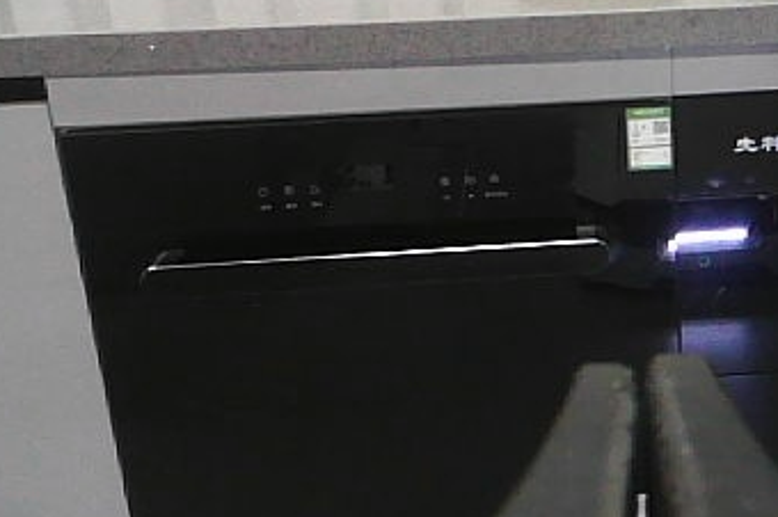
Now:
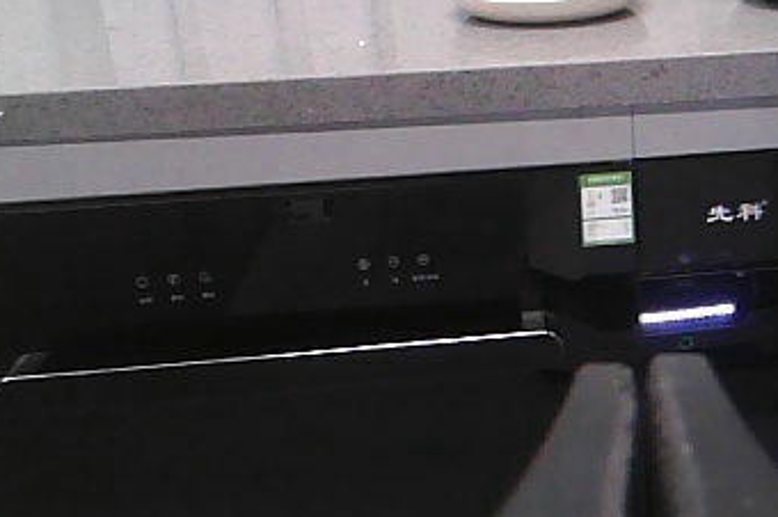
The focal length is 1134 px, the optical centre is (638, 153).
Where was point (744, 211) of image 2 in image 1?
[767, 143]
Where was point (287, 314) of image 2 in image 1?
[380, 223]
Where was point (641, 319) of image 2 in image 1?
[677, 238]
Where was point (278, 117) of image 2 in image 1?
[377, 55]
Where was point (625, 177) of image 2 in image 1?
[665, 111]
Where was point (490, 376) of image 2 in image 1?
[549, 280]
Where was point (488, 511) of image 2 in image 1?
[545, 398]
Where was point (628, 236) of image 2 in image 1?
[667, 163]
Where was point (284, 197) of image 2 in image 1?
[380, 123]
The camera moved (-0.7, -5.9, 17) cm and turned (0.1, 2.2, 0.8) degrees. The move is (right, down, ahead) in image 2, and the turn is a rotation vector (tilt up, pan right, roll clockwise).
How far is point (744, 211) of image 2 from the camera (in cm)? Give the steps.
Same point in image 1: (767, 143)
Lens distortion: small
With the camera's turn undone = (767, 143) rotated by (-0.1, -2.2, -0.8) degrees = (723, 144)
Parallax in y = 144 - 211 = -67 px
Pixels from centre = 144 - 153 = -9 px
Depth = (focal length * move down - pixels from centre * move ahead) / parallax = (1134 * (-5.9) - (-9) * 17) / (-67) = (-6690.6 - (-153)) / (-67) = -6537.6 / (-67) = 97.6 cm
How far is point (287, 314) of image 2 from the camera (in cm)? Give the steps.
Same point in image 1: (380, 223)
Lens distortion: small
With the camera's turn undone = (380, 223) rotated by (-0.1, -2.2, -0.8) degrees = (335, 230)
Parallax in y = 230 - 314 = -84 px
Pixels from centre = 230 - 153 = 77 px
Depth = (focal length * move down - pixels from centre * move ahead) / parallax = (1134 * (-5.9) - 77 * 17) / (-84) = (-6690.6 - 1309) / (-84) = -7999.6 / (-84) = 95.2 cm
